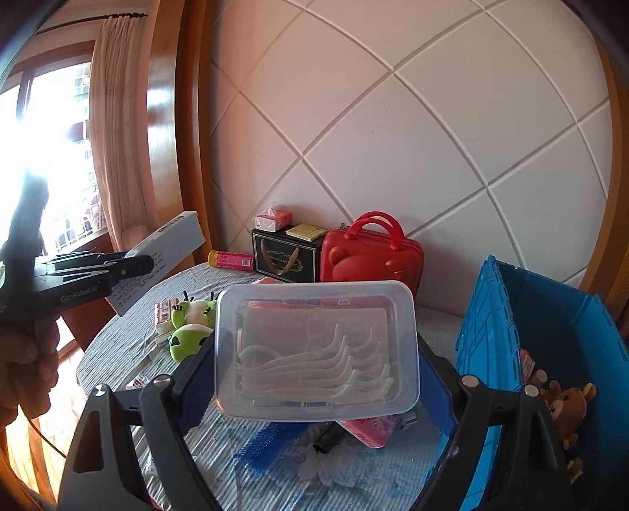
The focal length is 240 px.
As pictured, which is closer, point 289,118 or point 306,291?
point 306,291

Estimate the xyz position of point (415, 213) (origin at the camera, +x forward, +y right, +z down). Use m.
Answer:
(0.681, 0.308, -0.161)

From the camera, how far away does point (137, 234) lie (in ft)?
4.449

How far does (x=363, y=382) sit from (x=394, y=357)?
0.017 m

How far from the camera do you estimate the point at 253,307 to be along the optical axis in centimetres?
10.3

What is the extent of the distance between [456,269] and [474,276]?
67 millimetres

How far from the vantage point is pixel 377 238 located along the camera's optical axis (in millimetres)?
669

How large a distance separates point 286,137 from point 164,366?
32.66 inches

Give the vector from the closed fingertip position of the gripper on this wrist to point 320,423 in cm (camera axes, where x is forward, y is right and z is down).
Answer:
(30.7, 1.2, 29.7)

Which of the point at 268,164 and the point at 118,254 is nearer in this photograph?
the point at 118,254

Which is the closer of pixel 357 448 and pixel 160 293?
pixel 357 448

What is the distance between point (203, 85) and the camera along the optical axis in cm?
72.6

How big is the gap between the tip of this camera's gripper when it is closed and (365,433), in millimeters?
371

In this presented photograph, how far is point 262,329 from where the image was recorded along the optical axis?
0.100 meters

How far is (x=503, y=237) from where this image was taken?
56.2cm

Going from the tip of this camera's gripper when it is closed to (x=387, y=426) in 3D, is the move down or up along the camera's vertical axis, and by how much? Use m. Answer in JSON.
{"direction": "down", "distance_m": 0.270}

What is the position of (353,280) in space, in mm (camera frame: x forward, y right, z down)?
(679, 110, 39)

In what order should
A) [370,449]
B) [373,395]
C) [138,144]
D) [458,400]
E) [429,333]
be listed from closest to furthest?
1. [458,400]
2. [373,395]
3. [370,449]
4. [429,333]
5. [138,144]

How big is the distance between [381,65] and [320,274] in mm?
707

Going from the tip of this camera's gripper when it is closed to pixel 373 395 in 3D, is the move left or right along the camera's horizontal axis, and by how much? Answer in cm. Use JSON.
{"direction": "right", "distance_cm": 2.3}

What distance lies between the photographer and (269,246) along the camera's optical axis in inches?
33.59

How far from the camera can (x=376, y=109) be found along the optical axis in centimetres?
58.9

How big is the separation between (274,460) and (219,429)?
139 mm

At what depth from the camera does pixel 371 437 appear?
0.360 meters

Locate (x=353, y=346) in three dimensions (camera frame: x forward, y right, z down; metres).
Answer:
(0.097, 0.017, 0.034)

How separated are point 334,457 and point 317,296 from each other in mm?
449

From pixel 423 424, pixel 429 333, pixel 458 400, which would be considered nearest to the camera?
pixel 458 400
